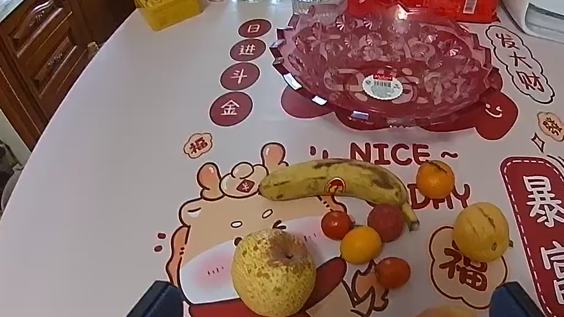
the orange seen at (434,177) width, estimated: 3.8cm
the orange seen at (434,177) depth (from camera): 34.1cm
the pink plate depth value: 48.9cm
